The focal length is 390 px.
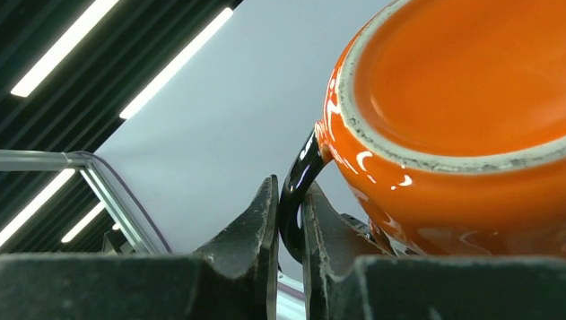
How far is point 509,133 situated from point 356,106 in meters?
0.033

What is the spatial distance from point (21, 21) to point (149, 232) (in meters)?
2.152

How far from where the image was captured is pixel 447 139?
0.079 m

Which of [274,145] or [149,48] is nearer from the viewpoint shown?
[274,145]

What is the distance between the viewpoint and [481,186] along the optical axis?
0.229 feet

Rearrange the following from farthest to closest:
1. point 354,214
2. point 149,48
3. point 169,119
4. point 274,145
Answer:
point 149,48 → point 169,119 → point 274,145 → point 354,214

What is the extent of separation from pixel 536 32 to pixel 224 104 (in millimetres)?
847

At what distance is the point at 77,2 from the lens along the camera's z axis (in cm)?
248.6

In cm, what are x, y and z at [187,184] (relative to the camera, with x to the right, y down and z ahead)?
(-22.3, 5.6, 92.3)

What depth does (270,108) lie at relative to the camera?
0.871 meters

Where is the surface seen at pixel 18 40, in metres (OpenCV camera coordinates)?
(-1.646, -0.744, 2.414)

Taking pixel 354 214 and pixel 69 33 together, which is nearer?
pixel 354 214

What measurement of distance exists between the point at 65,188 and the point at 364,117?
399.0cm

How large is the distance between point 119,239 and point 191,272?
940mm

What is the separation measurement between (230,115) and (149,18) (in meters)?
2.388

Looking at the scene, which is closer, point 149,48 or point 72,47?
point 72,47

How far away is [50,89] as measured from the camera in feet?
9.078

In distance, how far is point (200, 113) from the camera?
92.0 centimetres

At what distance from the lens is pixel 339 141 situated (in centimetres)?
9.2

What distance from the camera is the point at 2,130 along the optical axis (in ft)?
8.979

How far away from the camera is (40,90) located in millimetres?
2718

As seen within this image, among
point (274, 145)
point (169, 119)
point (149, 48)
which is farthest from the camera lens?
point (149, 48)

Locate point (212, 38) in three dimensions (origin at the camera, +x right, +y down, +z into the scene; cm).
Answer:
(-16.9, -29.2, 91.9)
